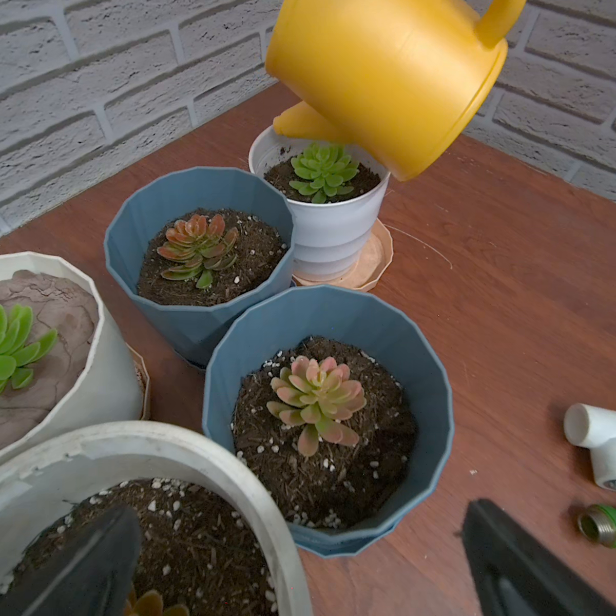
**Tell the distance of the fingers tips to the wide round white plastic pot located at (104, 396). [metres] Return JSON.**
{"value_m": 0.171}

